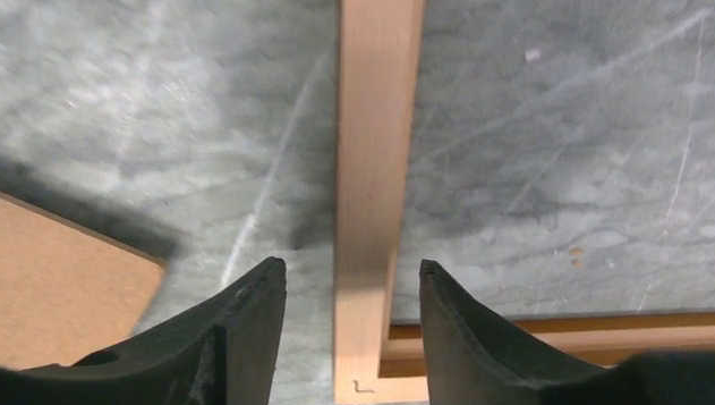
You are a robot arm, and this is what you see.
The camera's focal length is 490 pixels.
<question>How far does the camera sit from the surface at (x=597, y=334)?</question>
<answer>That's 0.189 metres.</answer>
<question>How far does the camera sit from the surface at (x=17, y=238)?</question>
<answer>That's 0.139 metres.</answer>
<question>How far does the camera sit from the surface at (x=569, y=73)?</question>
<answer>That's 0.133 metres.</answer>
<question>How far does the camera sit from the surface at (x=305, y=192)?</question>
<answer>That's 0.149 metres.</answer>
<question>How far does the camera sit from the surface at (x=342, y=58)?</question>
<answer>That's 0.115 metres.</answer>
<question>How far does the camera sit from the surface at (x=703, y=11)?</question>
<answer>That's 0.126 metres.</answer>
